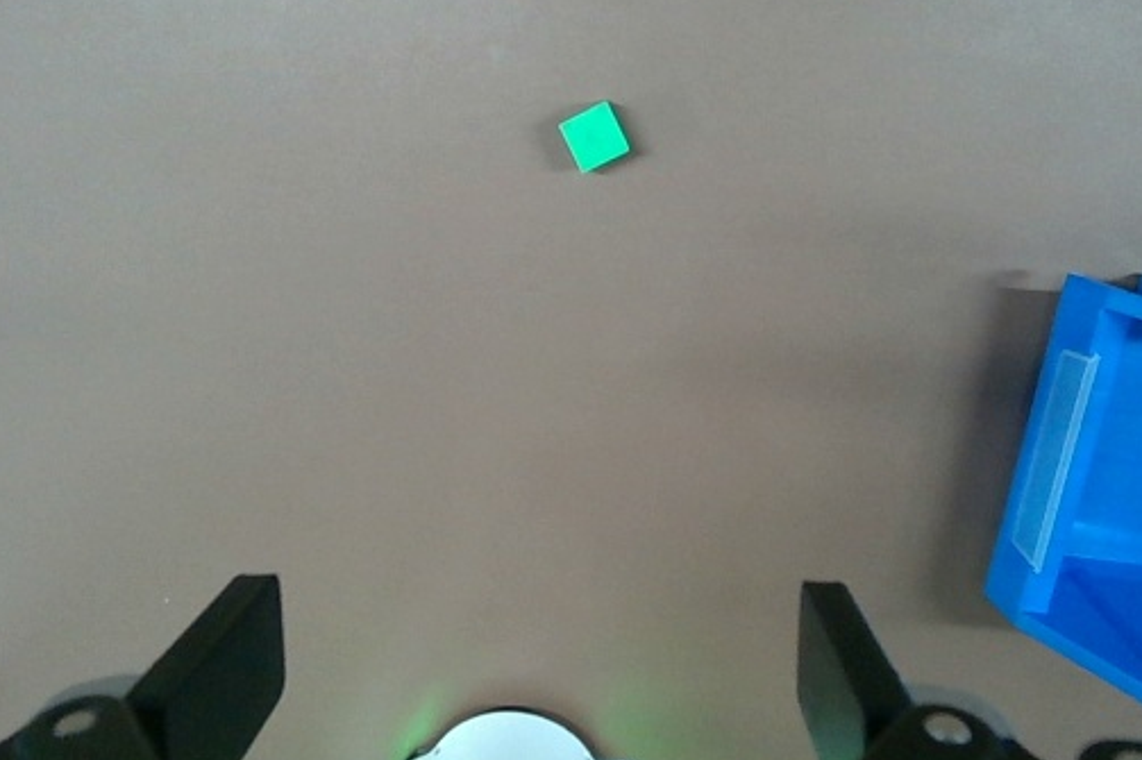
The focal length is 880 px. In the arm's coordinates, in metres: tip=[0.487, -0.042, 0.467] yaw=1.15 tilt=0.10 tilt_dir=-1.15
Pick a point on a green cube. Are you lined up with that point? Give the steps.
Green cube: pixel (593, 134)
Where the gripper would land: (628, 285)
Offset right in the image ~ -0.019 m
Offset up in the image ~ 0.103 m
Image right, in the arm's axes = (cos(yaw), sin(yaw)) = (cos(1.15), sin(1.15)) = (0.408, 0.913)
Image up, in the arm's axes = (-sin(yaw), cos(yaw)) = (-0.913, 0.408)
Move = offset right * image right + offset up * image up = -0.019 * (0.408, 0.913) + 0.103 * (-0.913, 0.408) = (-0.102, 0.025) m
Goal = tip + move = (0.487, -0.042) + (-0.102, 0.025) = (0.385, -0.017) m
Distance to move = sqrt((-0.102)**2 + 0.025**2) = 0.105 m
Lined up (within 0.02 m)? 0.105 >= 0.02, so no
